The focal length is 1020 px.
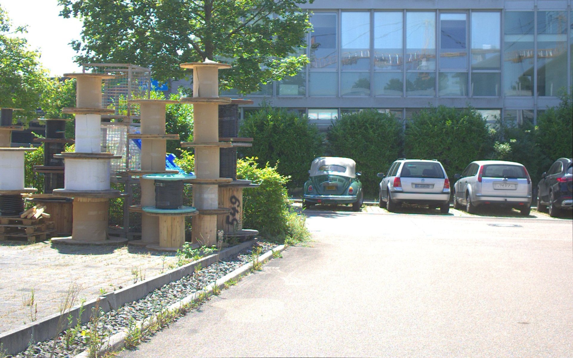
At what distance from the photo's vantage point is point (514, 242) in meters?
18.9

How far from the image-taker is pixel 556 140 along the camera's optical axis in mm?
33674

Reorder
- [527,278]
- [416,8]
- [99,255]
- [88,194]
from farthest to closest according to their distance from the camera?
1. [416,8]
2. [88,194]
3. [99,255]
4. [527,278]

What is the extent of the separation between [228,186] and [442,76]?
76.0ft

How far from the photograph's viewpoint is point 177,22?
88.5ft

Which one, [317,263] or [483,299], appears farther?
[317,263]

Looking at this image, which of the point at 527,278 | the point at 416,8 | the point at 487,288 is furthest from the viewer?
the point at 416,8

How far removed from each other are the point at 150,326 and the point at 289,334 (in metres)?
1.40

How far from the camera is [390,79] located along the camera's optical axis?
38.0 m

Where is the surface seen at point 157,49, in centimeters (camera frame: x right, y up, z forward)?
(-371, 366, 2986)

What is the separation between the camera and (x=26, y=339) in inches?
292

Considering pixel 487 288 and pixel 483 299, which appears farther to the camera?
pixel 487 288

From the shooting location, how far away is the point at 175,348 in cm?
844

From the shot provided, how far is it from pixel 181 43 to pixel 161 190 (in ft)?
38.1

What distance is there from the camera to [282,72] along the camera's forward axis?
103 feet

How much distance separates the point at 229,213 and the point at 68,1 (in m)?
15.9

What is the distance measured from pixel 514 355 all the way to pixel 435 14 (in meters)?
30.9

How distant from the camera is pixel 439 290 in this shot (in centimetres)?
1213

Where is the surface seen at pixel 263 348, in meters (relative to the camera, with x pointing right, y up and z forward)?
(-0.17, -1.44, 8.59)

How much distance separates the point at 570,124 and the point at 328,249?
1875cm

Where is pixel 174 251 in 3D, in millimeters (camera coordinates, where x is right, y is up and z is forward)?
(-1606, -1104, 14947)

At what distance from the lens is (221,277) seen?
1254 centimetres

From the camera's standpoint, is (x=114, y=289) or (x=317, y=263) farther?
(x=317, y=263)
